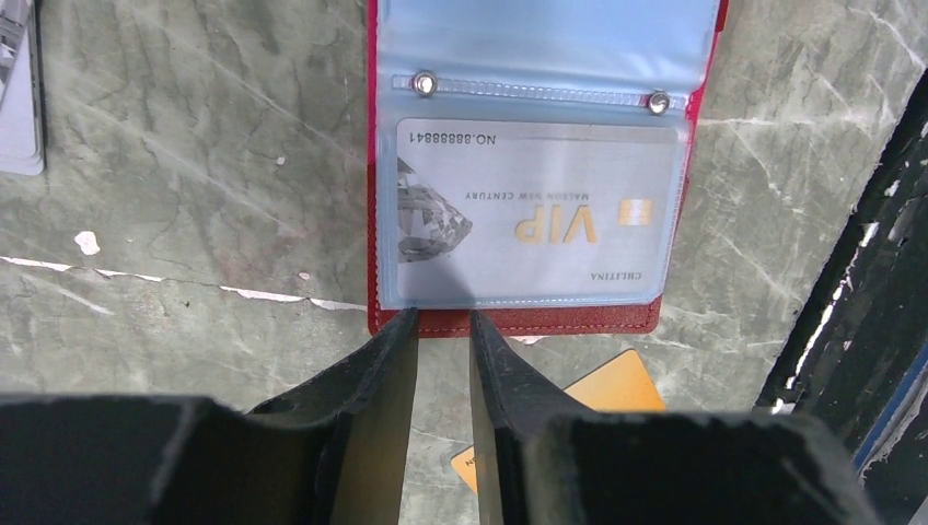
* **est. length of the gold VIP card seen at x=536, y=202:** 89 mm
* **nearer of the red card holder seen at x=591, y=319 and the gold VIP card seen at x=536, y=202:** The gold VIP card
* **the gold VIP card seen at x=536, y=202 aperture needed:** 57 mm
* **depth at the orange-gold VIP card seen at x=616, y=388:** 188 mm
